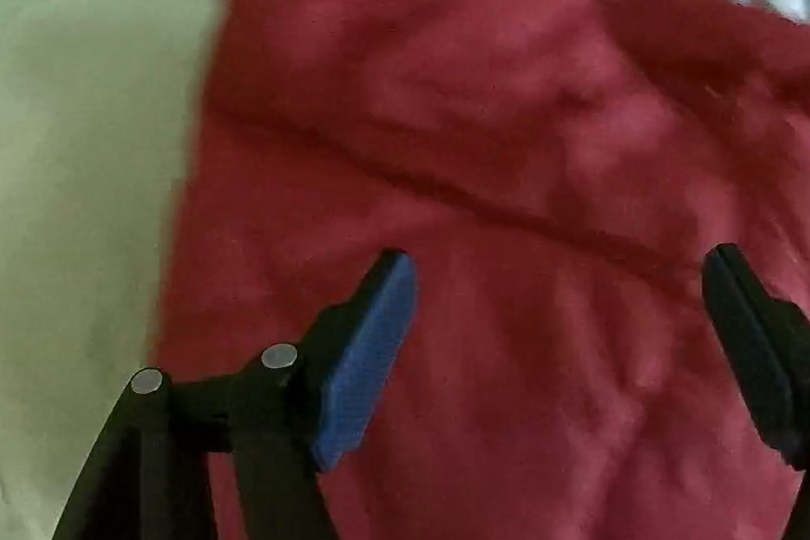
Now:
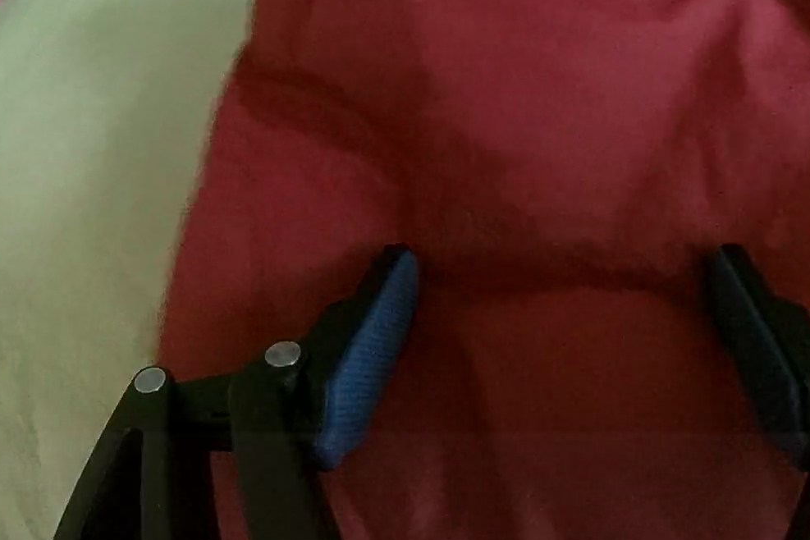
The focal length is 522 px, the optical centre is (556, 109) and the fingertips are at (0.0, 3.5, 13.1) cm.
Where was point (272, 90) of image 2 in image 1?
[245, 130]
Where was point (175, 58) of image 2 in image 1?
[124, 93]
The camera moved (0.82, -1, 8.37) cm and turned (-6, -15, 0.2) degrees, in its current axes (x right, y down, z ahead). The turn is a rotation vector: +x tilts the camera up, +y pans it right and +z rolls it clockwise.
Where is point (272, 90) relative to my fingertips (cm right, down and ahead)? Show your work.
Match in image 1: (245, 130)
Lens distortion: too large to triangulate
Estimated depth ~ 13.6 cm
Right of the camera ~ -8.3 cm
Down from the camera ~ -0.5 cm
From the fingertips = (right, down, depth) - fingertips = (-8.3, -0.5, 13.6) - (0.0, 3.5, 13.1) = (-8.3, -4.0, 0.5) cm
Would the fingertips close on that exact spot? no
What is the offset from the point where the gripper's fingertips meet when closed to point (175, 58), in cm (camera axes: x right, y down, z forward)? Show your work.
Match in image 1: (124, 93)
Lens distortion: too large to triangulate
Estimated depth ~ 25.2 cm
Right of the camera ~ -23.0 cm
Down from the camera ~ -3.1 cm
From the fingertips = (right, down, depth) - fingertips = (-23.0, -3.1, 25.2) - (0.0, 3.5, 13.1) = (-23.0, -6.6, 12.1) cm
Would the fingertips close on that exact spot? no
